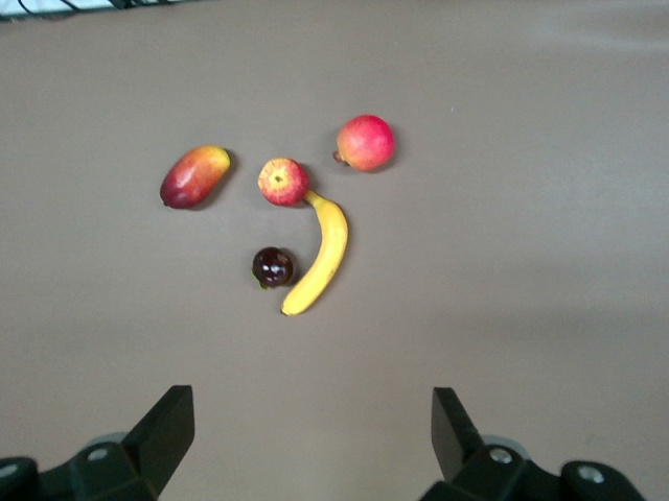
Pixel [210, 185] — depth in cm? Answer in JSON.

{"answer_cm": 60.9}

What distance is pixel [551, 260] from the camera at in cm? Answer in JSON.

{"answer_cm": 58.4}

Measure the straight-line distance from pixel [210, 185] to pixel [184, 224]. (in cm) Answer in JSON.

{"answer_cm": 9.2}

